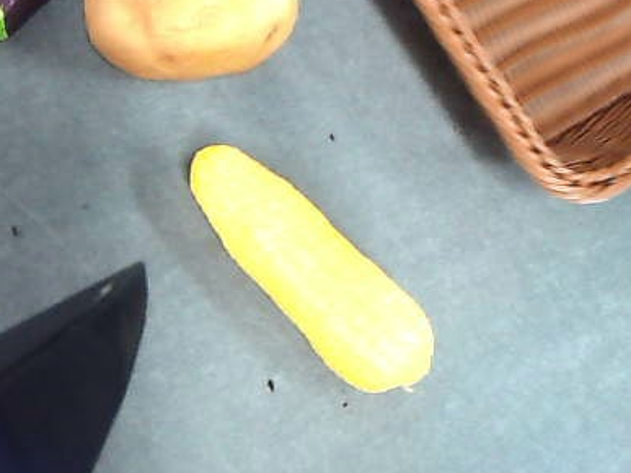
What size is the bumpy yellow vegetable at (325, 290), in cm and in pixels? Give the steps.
Actual span ≈ 13.4 cm
Edges: (192, 164), (420, 379)
Span in the image = √((420 − 192)² + (379 − 164)²) = 313 px
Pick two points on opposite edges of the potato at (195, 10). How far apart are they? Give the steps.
Actual span ≈ 9.2 cm
Edges: (85, 10), (297, 10)
Span in the image = 297 − 85 = 212 px
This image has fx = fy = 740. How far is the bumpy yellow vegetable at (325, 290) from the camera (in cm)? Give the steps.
Distance = focal length × actual span ÷ span in the image = 740 × 13.4 ÷ 313 = 31.7 cm
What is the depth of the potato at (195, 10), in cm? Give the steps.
Distance = focal length × actual span ÷ span in the image = 740 × 9.2 ÷ 212 = 32.1 cm
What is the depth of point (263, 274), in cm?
31.1
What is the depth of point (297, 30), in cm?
39.8
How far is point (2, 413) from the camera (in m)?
0.09
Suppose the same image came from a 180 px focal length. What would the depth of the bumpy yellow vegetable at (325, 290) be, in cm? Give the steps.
Distance = focal length × actual span ÷ span in the image = 180 × 13.4 ÷ 313 = 7.7 cm
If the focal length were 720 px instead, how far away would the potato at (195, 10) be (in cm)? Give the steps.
Distance = focal length × actual span ÷ span in the image = 720 × 9.2 ÷ 212 = 31.2 cm
